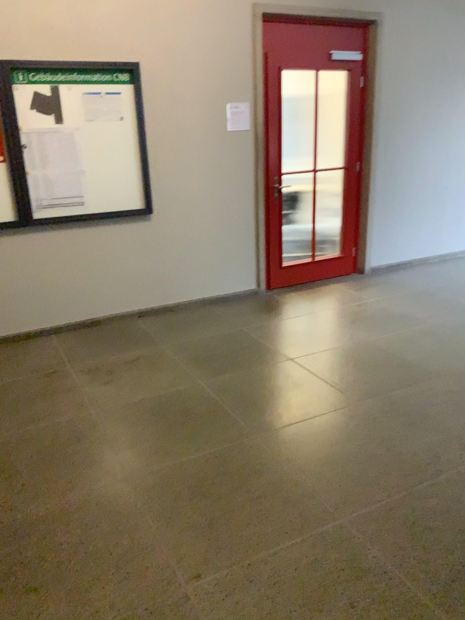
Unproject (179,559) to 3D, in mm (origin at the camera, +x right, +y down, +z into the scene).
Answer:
(-192, 940, 1887)

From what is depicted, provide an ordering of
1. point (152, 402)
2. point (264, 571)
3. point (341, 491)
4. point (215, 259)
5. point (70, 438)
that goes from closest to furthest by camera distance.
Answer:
point (264, 571), point (341, 491), point (70, 438), point (152, 402), point (215, 259)

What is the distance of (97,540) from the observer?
78.3 inches

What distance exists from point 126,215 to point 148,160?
1.56ft

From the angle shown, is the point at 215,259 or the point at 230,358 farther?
the point at 215,259

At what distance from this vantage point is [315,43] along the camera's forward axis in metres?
4.57

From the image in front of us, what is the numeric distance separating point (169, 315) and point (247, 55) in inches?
89.1

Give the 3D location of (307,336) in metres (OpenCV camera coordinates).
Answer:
(0.57, 0.25, 3.88)

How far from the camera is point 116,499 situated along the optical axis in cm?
221

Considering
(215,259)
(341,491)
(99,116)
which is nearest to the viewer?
(341,491)

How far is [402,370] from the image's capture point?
3.30 m

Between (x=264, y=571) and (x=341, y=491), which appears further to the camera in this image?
(x=341, y=491)

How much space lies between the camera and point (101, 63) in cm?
376

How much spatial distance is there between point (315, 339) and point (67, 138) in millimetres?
2359

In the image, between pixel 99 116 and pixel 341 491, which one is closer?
pixel 341 491

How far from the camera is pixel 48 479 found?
2.35 meters

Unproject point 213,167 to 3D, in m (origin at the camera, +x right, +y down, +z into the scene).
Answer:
(-0.16, -1.17, 4.41)

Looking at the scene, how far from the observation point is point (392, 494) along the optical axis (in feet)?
7.17

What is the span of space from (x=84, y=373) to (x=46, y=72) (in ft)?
6.94

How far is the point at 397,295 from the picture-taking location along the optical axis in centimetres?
477

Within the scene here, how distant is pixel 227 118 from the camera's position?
4340 mm

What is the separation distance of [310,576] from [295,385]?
4.74 feet

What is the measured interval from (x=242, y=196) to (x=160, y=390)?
215cm
